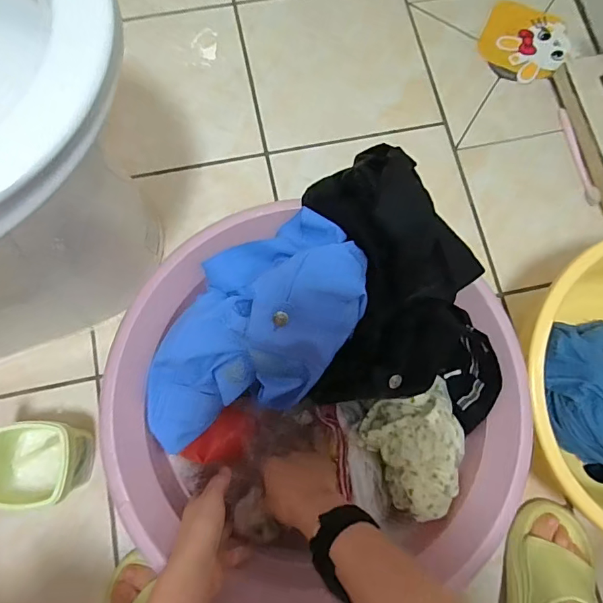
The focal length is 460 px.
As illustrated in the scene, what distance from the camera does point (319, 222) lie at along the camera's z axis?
1.644 ft

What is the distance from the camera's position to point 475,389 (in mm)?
532

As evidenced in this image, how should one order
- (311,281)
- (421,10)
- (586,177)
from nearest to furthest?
(311,281)
(586,177)
(421,10)

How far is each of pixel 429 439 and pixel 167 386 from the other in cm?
29.0

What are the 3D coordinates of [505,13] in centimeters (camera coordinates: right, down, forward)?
(37.5, -53.1, 84.7)

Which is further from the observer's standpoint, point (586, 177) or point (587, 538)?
point (586, 177)

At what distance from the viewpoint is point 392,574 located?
336 millimetres

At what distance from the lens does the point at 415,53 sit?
808mm

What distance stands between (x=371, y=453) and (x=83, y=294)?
608 millimetres

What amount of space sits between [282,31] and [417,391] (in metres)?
0.693

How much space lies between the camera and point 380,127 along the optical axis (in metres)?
0.780

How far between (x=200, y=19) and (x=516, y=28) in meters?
0.574

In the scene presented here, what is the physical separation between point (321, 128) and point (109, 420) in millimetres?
570

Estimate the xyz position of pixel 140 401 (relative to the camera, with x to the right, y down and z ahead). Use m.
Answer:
(-0.174, 0.108, 0.497)

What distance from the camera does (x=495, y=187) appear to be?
74.5cm

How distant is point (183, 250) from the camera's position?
0.526m

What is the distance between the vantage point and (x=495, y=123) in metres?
0.793

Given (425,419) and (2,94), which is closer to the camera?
(425,419)

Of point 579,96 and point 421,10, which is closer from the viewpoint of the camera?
point 579,96

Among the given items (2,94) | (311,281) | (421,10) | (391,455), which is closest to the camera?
(311,281)

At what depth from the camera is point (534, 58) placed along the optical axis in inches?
32.31

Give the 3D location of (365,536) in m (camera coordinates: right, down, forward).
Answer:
(0.051, 0.188, 0.367)

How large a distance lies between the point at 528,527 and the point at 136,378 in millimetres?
544
